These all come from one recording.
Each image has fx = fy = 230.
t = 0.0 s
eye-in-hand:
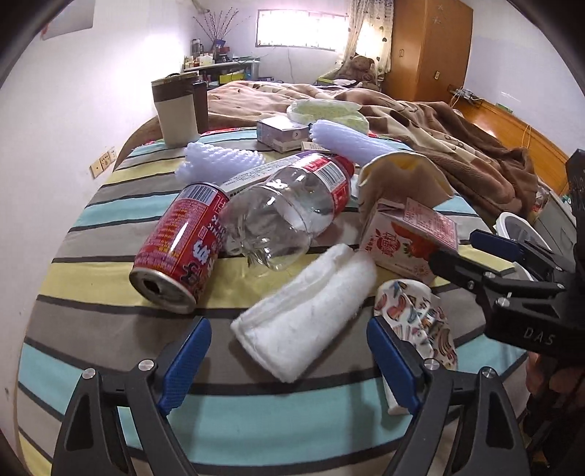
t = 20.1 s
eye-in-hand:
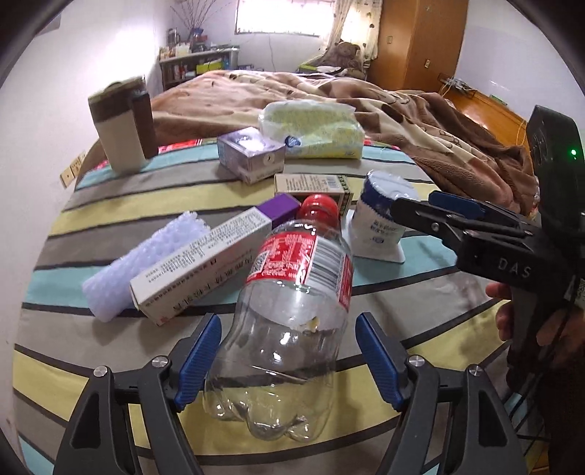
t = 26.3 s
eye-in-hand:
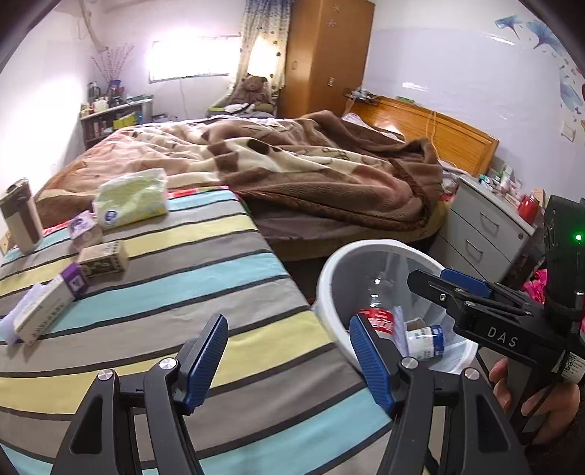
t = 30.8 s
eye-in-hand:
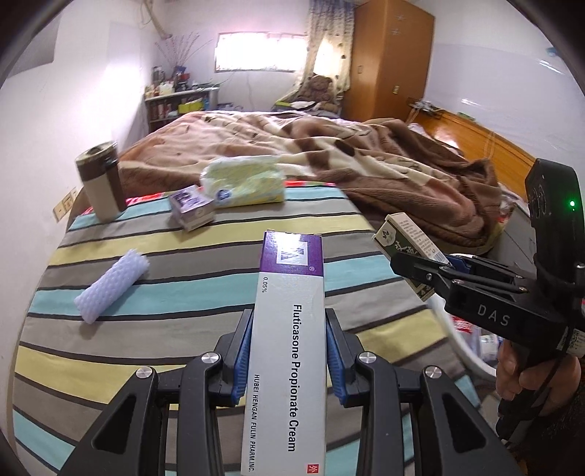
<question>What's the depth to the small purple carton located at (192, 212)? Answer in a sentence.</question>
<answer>Seen from the camera, the small purple carton located at (192, 212) lies at a depth of 28.8 cm.</answer>
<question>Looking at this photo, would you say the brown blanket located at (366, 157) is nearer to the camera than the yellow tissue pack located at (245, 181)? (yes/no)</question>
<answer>no</answer>
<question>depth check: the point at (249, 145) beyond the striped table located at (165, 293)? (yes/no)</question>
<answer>yes</answer>
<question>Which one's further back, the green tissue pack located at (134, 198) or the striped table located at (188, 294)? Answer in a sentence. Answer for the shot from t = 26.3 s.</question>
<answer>Between the green tissue pack located at (134, 198) and the striped table located at (188, 294), the object deeper in the scene is the green tissue pack.</answer>
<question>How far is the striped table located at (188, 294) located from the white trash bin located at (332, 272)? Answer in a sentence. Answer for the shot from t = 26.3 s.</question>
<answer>Taking depth into account, the striped table located at (188, 294) and the white trash bin located at (332, 272) are 17.2 cm apart.</answer>
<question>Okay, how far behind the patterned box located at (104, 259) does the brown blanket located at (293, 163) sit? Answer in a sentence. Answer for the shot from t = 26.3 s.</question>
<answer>The depth gap between the patterned box located at (104, 259) and the farther brown blanket located at (293, 163) is 50.4 cm.</answer>
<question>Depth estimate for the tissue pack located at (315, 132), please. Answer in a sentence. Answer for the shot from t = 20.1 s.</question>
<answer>The depth at the tissue pack located at (315, 132) is 26.4 cm.</answer>
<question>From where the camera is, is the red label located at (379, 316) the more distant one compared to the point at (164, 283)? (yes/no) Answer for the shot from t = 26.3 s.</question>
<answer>yes</answer>
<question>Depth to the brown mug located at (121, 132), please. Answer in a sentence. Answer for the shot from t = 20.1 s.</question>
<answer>From the lens, the brown mug located at (121, 132) is about 18.0 cm away.</answer>
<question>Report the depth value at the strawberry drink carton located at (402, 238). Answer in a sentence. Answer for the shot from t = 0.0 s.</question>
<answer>The image puts the strawberry drink carton located at (402, 238) at a depth of 14.4 cm.</answer>
